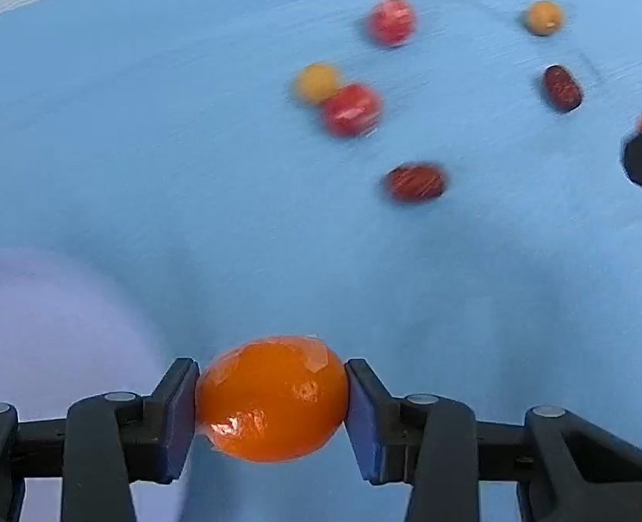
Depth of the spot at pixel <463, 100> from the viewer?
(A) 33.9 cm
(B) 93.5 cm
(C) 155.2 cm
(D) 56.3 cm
(A) 33.9 cm
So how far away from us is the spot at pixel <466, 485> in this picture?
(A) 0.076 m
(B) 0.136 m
(A) 0.076 m
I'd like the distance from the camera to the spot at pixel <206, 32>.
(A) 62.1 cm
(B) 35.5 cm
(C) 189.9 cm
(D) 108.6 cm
(B) 35.5 cm
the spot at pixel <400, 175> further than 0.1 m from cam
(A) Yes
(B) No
(A) Yes
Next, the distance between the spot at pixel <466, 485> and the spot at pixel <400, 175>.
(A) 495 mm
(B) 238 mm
(B) 238 mm
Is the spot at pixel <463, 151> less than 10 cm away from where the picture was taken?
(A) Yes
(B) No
(B) No
